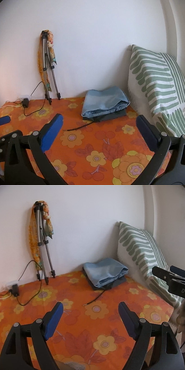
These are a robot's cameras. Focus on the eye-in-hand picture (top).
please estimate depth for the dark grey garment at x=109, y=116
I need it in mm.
430 millimetres
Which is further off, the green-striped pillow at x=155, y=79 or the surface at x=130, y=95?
the surface at x=130, y=95
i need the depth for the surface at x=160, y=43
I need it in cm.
56.1 centimetres
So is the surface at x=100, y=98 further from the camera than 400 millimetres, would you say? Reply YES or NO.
YES
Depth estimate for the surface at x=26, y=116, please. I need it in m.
0.427 metres
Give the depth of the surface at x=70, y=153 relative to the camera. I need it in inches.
10.2 inches
